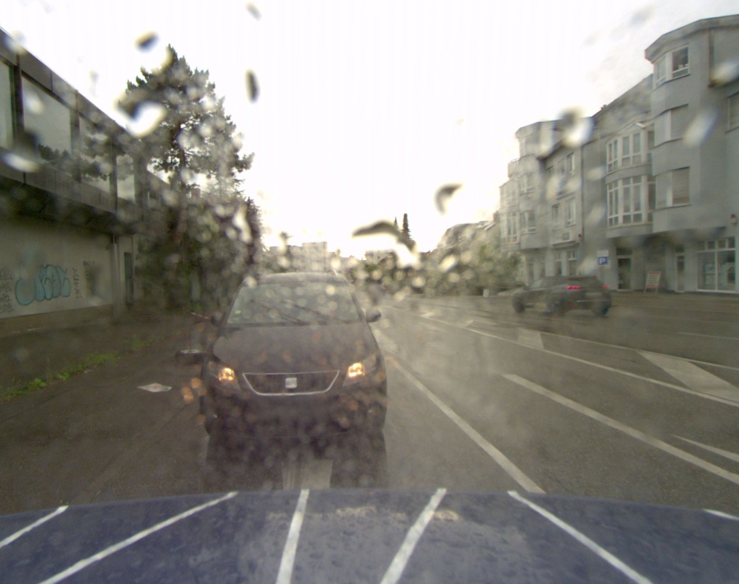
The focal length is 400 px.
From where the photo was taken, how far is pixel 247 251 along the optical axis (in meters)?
29.2

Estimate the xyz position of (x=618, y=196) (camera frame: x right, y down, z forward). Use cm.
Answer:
(1377, -542, 2542)

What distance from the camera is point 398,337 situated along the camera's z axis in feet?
39.1

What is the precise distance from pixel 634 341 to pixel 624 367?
335cm

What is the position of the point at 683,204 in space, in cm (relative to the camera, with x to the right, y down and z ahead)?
(1390, -399, 2079)

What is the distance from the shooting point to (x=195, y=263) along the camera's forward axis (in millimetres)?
20950

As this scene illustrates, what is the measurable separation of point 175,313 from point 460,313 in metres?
13.3

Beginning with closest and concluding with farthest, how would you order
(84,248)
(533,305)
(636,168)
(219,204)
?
(84,248)
(533,305)
(636,168)
(219,204)

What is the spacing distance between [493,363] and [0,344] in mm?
11569

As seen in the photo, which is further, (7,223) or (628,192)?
(628,192)

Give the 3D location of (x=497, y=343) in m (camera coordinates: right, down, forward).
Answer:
(3.03, 1.26, 10.63)

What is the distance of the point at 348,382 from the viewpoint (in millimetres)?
3521

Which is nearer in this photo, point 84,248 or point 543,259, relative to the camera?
point 84,248

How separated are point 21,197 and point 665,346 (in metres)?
15.4

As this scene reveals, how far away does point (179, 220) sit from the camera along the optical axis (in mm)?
19717

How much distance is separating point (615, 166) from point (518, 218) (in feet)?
32.7

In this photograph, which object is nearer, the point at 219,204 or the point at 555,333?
the point at 555,333

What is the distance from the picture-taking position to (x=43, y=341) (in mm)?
9564

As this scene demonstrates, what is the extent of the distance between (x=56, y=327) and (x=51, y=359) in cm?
560

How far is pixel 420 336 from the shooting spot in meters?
11.9

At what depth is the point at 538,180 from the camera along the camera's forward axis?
31.3 m

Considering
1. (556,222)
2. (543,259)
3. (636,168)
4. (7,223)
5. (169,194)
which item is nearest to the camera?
(7,223)

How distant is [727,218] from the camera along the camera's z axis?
20233mm
